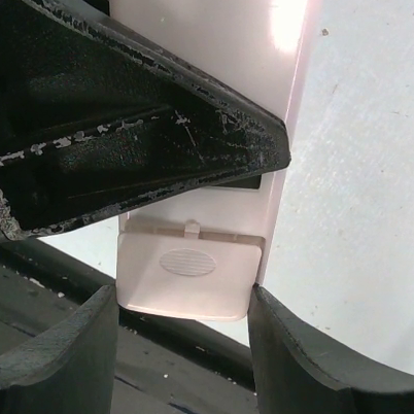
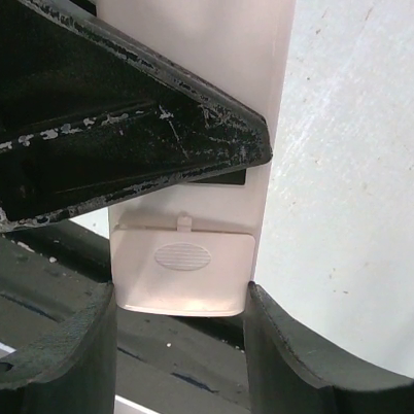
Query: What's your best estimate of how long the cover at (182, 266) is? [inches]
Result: It comes to about 2.0 inches.
